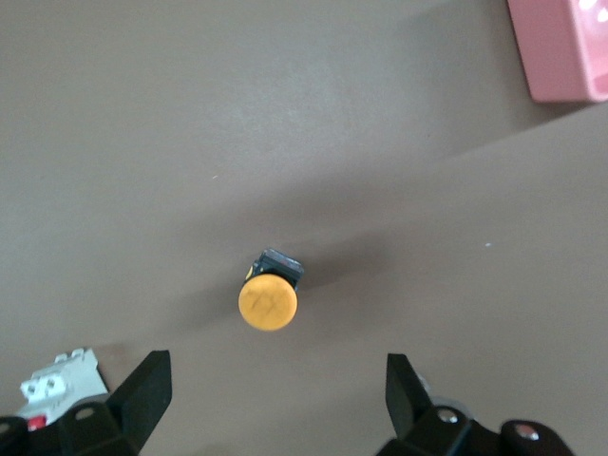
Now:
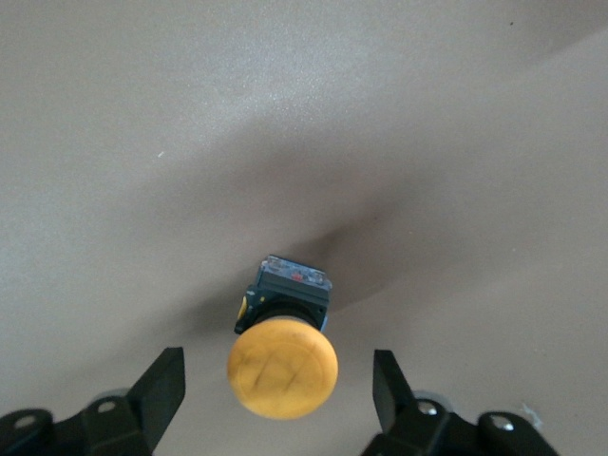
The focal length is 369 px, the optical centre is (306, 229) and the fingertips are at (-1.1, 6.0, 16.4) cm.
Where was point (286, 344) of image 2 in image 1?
[271, 287]
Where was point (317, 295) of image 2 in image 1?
[294, 274]
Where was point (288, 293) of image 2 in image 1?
[277, 269]
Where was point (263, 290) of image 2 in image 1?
[263, 264]
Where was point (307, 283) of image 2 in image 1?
[289, 266]
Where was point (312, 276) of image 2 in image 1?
[292, 264]
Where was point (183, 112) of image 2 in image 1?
[232, 155]
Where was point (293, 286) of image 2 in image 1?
[280, 266]
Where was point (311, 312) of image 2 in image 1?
[288, 281]
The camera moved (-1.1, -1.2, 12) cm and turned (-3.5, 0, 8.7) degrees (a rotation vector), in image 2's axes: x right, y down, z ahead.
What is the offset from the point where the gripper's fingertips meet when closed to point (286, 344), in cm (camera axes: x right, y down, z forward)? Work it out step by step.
In image 1: (271, 287)
Lens distortion: small
With the camera's turn undone = (271, 287) rotated by (3.5, 0, -8.7) degrees = (279, 269)
Shift in y = 269 - 344 = -75 px
Pixels from centre = 269 - 229 = 40 px
Depth = (focal length * move down - pixels from centre * move ahead) / shift = (369 * (-1.2) - 40 * 12) / (-75) = (-442.8 - 480) / (-75) = -922.8 / (-75) = 12.3 cm
Right of the camera = (x - centre x) * depth / focal length = (286 - 306) * 12.3 / 369 = -0.7 cm
Down from the camera = (y - centre y) * depth / focal length = (344 - 229) * 12.3 / 369 = 3.8 cm
From the fingertips = (right, down, depth) - fingertips = (-0.7, 3.8, 12.3) - (-1.1, 6.0, 16.4) = (0.4, -2.2, -4.1) cm
If I closed now, would that point be between the fingertips? no
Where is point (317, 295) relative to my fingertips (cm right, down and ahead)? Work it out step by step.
In image 1: (294, 274)
Lens distortion: small
With the camera's turn undone = (294, 274) rotated by (3.5, 0, -8.7) degrees = (299, 253)
Shift in y = 253 - 295 = -42 px
Pixels from centre = 253 - 229 = 24 px
Depth = (focal length * move down - pixels from centre * move ahead) / shift = (369 * (-1.2) - 24 * 12) / (-42) = (-442.8 - 288) / (-42) = -730.8 / (-42) = 17.4 cm
Right of the camera = (x - centre x) * depth / focal length = (317 - 306) * 17.4 / 369 = 0.5 cm
Down from the camera = (y - centre y) * depth / focal length = (295 - 229) * 17.4 / 369 = 3.1 cm
From the fingertips = (right, down, depth) - fingertips = (0.5, 3.1, 17.4) - (-1.1, 6.0, 16.4) = (1.6, -2.9, 1.0) cm
If I closed now, would that point be between the fingertips? no
